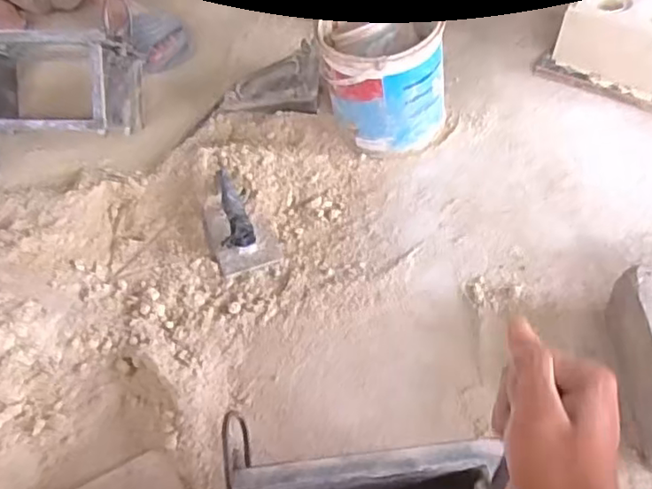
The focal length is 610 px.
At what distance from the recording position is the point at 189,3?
1.18 meters

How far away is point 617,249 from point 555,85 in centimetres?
30.3

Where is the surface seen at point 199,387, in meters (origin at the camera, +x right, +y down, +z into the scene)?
(-0.142, 0.161, 0.692)

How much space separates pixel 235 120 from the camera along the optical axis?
1.01m

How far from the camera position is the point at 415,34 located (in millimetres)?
857

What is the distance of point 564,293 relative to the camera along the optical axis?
0.77 m

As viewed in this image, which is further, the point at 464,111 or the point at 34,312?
the point at 464,111

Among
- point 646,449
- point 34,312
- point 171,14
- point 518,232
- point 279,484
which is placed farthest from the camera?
point 171,14

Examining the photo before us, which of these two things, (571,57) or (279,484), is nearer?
(279,484)

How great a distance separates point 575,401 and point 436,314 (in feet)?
1.39

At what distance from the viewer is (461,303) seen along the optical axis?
2.496ft

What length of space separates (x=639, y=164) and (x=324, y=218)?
1.471ft

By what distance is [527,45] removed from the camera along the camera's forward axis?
1.03m

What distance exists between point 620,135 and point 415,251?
1.178ft

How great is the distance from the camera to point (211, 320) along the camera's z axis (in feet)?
2.52

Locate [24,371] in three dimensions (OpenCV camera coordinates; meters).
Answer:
(-0.343, 0.144, 0.698)

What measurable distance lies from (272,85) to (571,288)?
548mm

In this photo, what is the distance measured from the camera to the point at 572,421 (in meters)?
0.33

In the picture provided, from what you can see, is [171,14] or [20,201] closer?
[20,201]

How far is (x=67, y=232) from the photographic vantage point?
846mm

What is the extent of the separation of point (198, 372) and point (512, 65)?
0.70 m

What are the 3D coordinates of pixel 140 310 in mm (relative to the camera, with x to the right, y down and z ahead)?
(-230, 82, 763)

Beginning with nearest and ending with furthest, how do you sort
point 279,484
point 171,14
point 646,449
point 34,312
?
point 279,484, point 646,449, point 34,312, point 171,14
